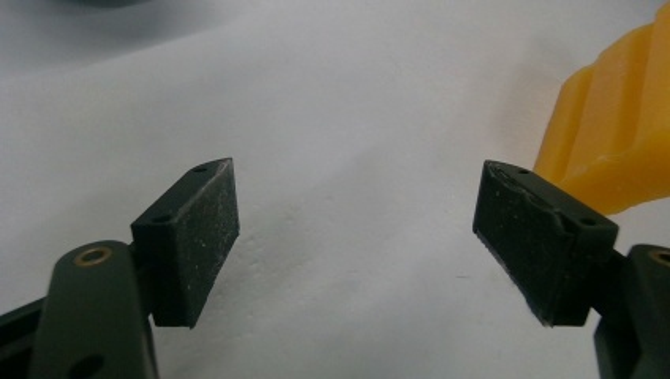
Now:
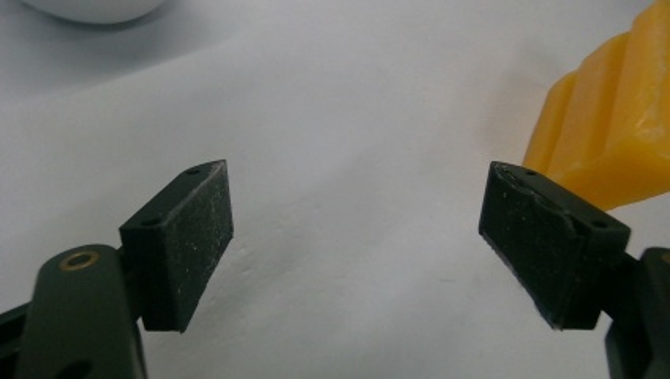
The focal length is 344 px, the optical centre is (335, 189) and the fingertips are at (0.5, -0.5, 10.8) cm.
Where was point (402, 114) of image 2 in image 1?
[414, 105]
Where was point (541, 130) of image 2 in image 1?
[557, 124]
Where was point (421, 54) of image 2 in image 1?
[433, 44]
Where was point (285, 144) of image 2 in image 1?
[293, 137]
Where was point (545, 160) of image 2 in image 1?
[564, 154]
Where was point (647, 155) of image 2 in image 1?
out of view
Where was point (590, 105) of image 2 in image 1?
[613, 97]
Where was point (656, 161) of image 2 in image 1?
out of view
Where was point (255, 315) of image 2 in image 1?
[263, 310]
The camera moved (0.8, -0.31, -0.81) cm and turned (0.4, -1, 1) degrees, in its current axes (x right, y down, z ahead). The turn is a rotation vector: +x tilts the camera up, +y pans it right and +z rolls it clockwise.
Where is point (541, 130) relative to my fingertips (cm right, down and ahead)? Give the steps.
Same point in image 1: (557, 124)
Lens distortion: small
Corrected for the turn = (557, 124) rotated by (-0.4, 1, -1) degrees = (564, 122)
Parallax in x = 564 - 541 = 23 px
Pixels from centre = 564 - 335 = 229 px
Depth = (focal length × move right - pixels from centre × move ahead) / parallax = (344 × 0.8 - 229 × (-0.81)) / 23 = (275.2 - (-185.49)) / 23 = 460.69 / 23 = 20.0 cm
Right of the camera = (x - centre x) × depth / focal length = (541 - 335) × 20.0 / 344 = 12.0 cm
Down from the camera = (y - centre y) × depth / focal length = (130 - 189) × 20.0 / 344 = -3.4 cm
Offset = (right, down, depth) - fingertips = (12.0, -3.4, 20.0) - (0.5, -0.5, 10.8) = (11.5, -2.9, 9.2) cm
Would closing now pinch that exact spot? no
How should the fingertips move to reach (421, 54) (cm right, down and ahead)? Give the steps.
Same point in image 1: (433, 44)
Lens distortion: small
Corrected for the turn = (433, 44) rotated by (-0.4, 1, -1) degrees = (437, 44)
Parallax in x = 437 - 421 = 16 px
Pixels from centre = 437 - 335 = 102 px
Depth = (focal length × move right - pixels from centre × move ahead) / parallax = (344 × 0.8 - 102 × (-0.81)) / 16 = (275.2 - (-82.62)) / 16 = 357.82 / 16 = 22.4 cm
Right of the camera = (x - centre x) × depth / focal length = (421 - 335) × 22.4 / 344 = 5.6 cm
Down from the camera = (y - centre y) × depth / focal length = (54 - 189) × 22.4 / 344 = -8.8 cm
Offset = (right, down, depth) - fingertips = (5.6, -8.8, 22.4) - (0.5, -0.5, 10.8) = (5.1, -8.3, 11.6) cm
Would closing now pinch that exact spot? no
